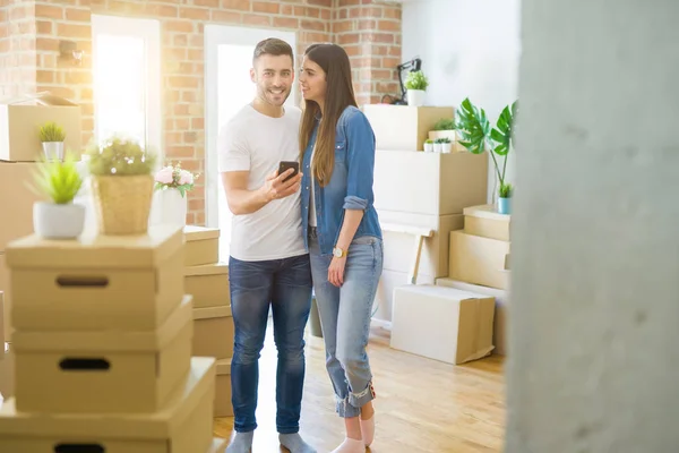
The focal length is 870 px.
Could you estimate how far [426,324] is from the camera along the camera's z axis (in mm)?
4805

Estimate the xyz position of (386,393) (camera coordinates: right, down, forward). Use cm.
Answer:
(22, 78, 409)

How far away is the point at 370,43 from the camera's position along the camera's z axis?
5734mm

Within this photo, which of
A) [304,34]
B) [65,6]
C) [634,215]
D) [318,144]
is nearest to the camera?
[634,215]

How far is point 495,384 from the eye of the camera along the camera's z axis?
14.1 feet

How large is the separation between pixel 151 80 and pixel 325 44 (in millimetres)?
2408

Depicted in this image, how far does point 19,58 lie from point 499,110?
2.77 m

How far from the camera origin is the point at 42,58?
4609mm

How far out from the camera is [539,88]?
52.2 inches

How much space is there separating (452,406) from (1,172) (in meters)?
2.24

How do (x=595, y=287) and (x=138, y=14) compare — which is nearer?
(x=595, y=287)

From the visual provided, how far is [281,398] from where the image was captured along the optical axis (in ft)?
10.6

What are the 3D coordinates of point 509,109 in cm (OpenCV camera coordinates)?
(99, -68, 505)

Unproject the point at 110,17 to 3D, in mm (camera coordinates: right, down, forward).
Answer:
(-1303, -1187, 4953)

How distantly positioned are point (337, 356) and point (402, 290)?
1.93m

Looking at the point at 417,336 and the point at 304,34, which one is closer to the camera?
the point at 417,336

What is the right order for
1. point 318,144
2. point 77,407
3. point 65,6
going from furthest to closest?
point 65,6 → point 318,144 → point 77,407

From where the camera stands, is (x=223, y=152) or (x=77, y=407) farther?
(x=223, y=152)

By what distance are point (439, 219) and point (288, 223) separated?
2223mm

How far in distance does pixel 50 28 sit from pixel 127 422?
3316mm

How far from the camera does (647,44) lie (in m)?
1.20

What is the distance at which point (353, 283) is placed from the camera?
296 centimetres

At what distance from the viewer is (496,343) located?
4.90m
